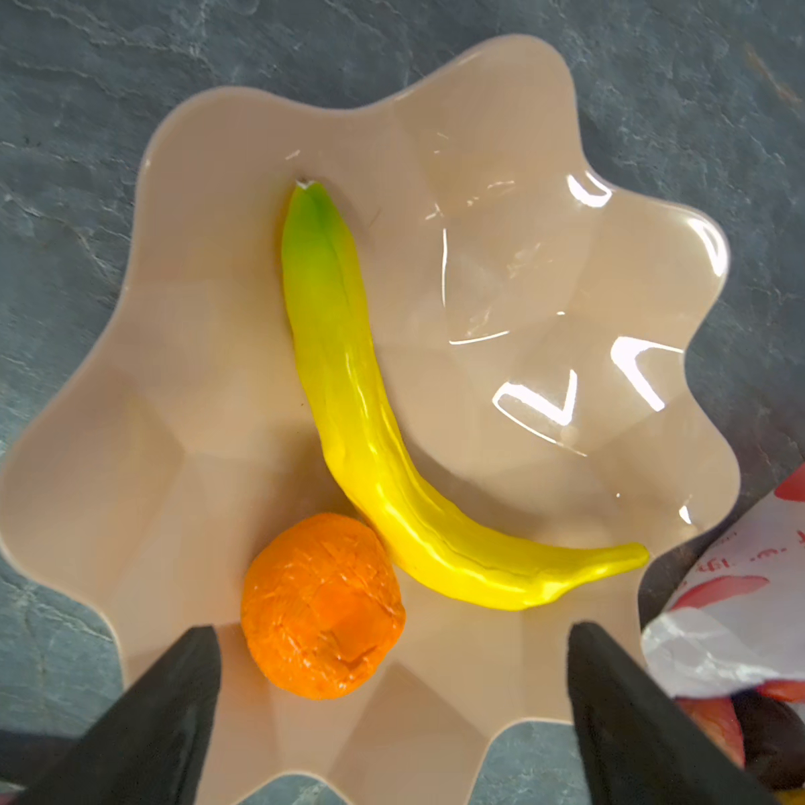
Suppose the image is rotated so its left edge becomes the top edge. Would the yellow banana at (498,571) be above or below the fruit at (324,616)?
[A] above
[B] below
B
Pulling a string tight with the yellow banana as the anchor and the fruit at (324,616) as the far end, which way does it stretch in the image, left or right?
[A] left
[B] right
A
